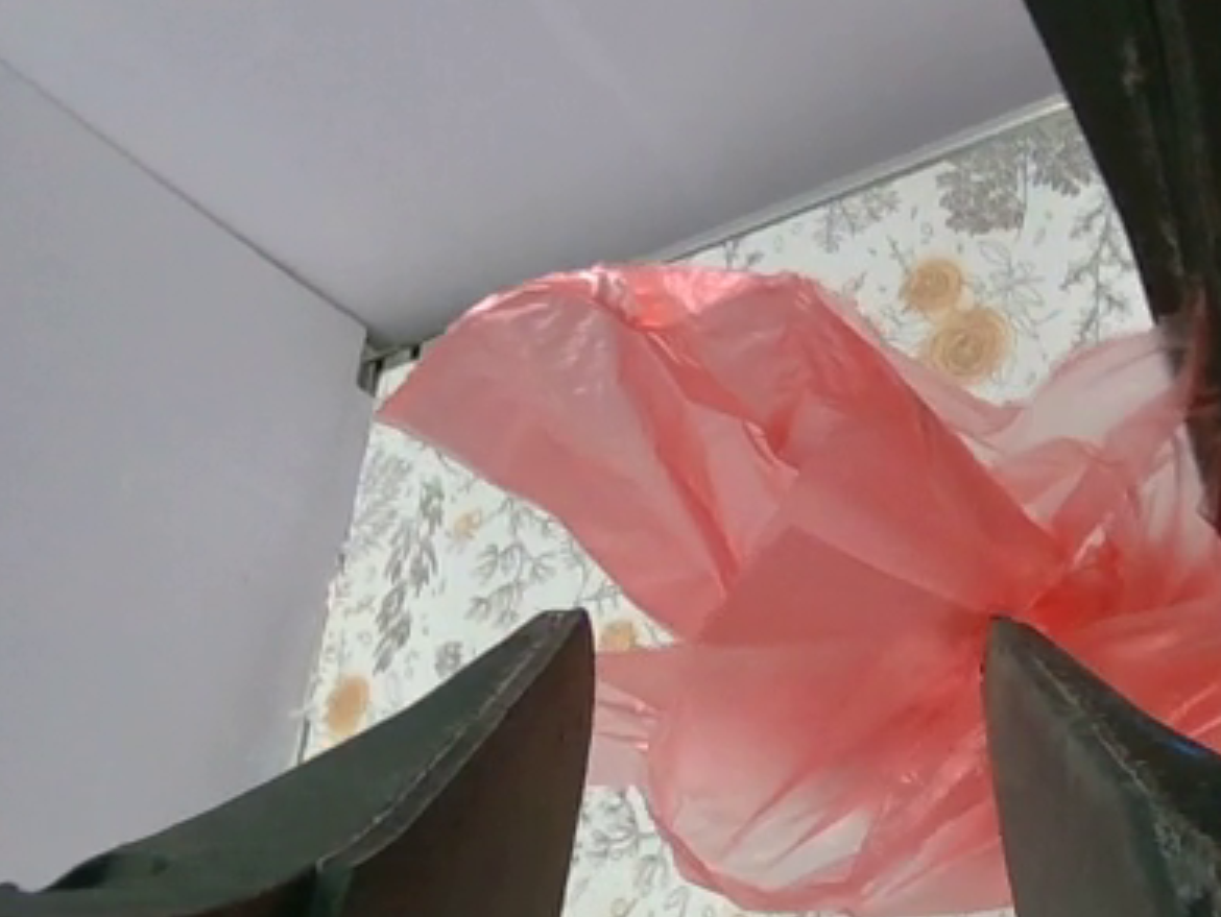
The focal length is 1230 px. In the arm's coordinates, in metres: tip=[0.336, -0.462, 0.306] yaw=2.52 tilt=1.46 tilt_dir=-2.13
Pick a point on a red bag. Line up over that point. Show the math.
Red bag: pixel (828, 517)
Going straight down, the gripper lands at: (787, 644)
Gap right in the image: about 0.010 m
Gap up in the image: about 0.010 m
Image right, in the arm's axes = (cos(yaw), sin(yaw)) = (cos(2.52), sin(2.52)) = (-0.813, 0.582)
Image up, in the arm's axes = (-sin(yaw), cos(yaw)) = (-0.582, -0.813)
Move = gap right * image right + gap up * image up = 0.010 * (-0.813, 0.582) + 0.010 * (-0.582, -0.813) = (-0.014, -0.002) m
Target = tip + move = (0.336, -0.462) + (-0.014, -0.002) = (0.322, -0.464) m
Distance to move = sqrt((-0.014)^2 + (-0.002)^2) = 0.014 m
Lined up already (within 0.02 m)? 0.014 < 0.02, so yes
